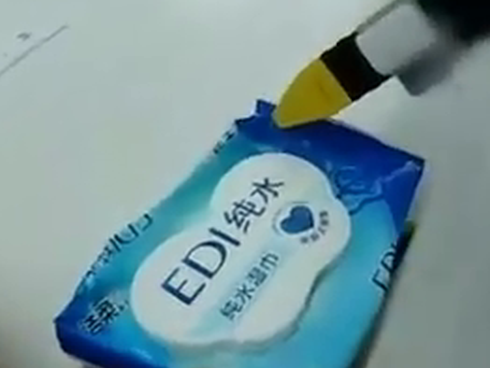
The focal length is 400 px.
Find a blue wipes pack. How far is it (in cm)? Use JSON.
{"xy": [236, 301], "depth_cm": 15.9}
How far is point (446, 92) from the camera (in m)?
0.286
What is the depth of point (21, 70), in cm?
30.2
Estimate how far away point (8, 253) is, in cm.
21.2
